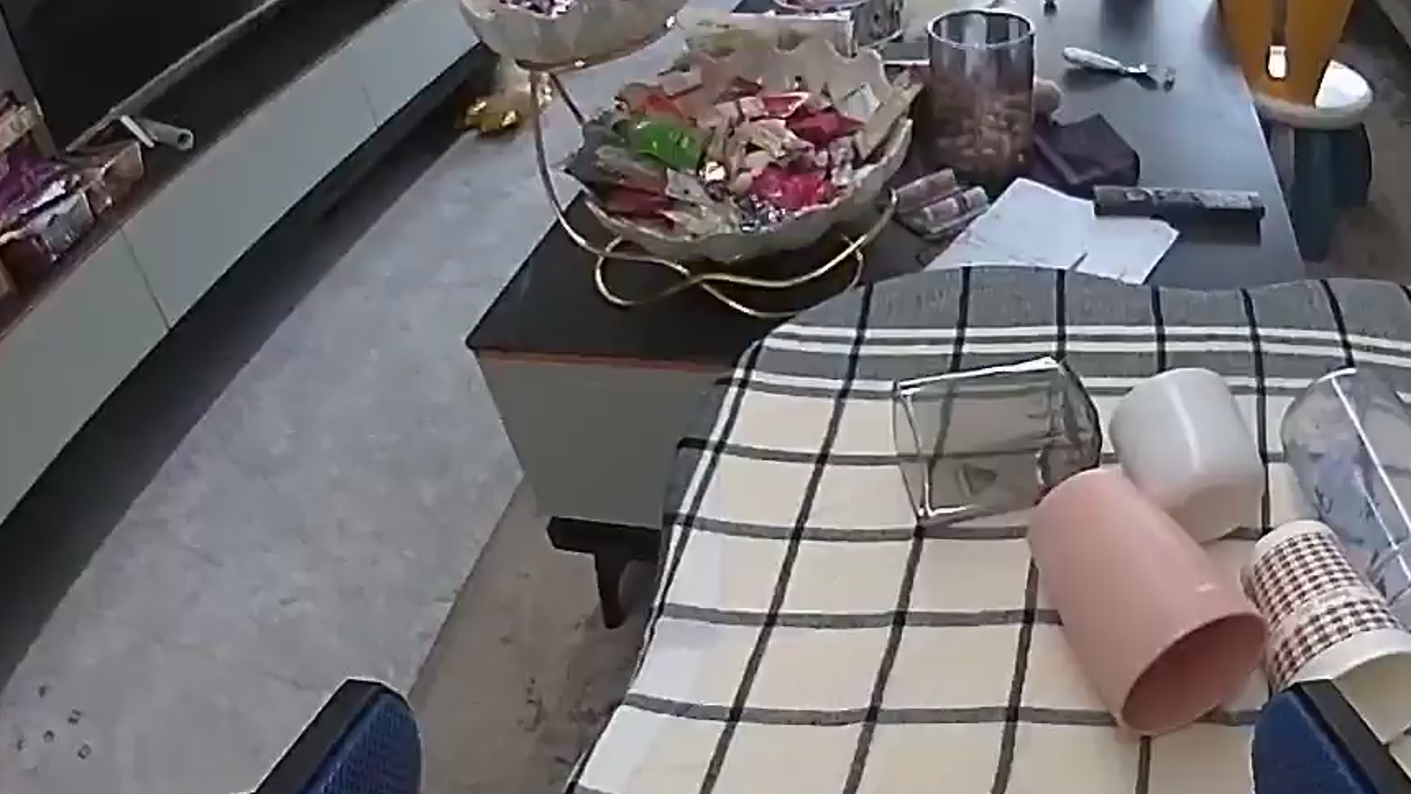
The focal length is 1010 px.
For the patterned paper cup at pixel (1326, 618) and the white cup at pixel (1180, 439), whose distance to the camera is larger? the white cup
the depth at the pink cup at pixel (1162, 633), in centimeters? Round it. 37cm
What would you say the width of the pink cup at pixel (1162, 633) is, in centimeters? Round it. 7cm
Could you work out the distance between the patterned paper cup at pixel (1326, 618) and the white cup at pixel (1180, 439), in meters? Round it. 0.12m
